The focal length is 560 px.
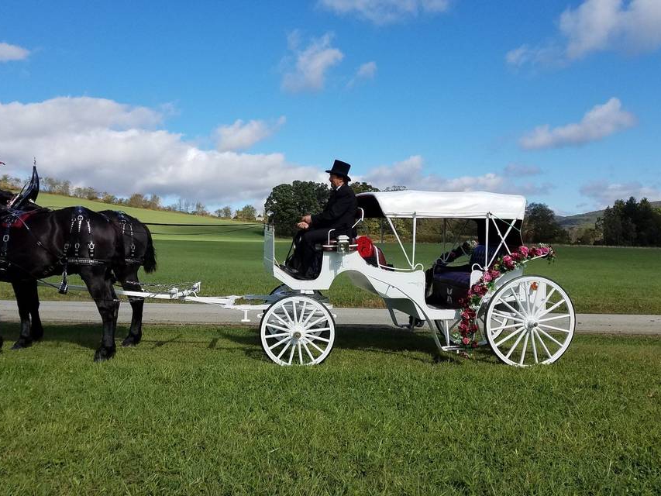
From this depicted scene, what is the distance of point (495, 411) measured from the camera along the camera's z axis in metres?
4.86

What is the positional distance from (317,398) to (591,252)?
164 ft

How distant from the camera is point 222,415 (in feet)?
15.2

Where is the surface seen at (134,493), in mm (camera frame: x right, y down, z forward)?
(-1190, 1489, 3454)

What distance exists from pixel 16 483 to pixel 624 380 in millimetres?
5554

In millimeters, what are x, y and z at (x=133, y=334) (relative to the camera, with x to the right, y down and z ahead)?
(-2881, 1266, 8333)

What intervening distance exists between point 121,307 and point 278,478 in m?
10.1

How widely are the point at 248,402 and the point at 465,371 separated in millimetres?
2569

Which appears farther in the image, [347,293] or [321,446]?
[347,293]

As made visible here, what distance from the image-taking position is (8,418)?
446 centimetres

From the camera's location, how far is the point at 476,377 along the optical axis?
230 inches

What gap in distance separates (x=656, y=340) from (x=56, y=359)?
940 centimetres

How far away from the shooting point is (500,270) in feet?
23.4

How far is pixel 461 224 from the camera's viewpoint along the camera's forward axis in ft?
28.3

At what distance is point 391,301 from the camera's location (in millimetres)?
8218

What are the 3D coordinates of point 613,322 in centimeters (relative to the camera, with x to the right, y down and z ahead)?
(585, 155, 1156)

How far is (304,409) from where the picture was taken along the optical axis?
15.8ft

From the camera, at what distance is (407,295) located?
7.17 meters

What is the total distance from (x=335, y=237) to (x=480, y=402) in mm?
2826

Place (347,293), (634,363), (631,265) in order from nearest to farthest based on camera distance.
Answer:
(634,363), (347,293), (631,265)

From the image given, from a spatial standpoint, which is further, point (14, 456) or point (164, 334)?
point (164, 334)

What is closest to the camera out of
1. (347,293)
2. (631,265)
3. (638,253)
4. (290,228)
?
(290,228)
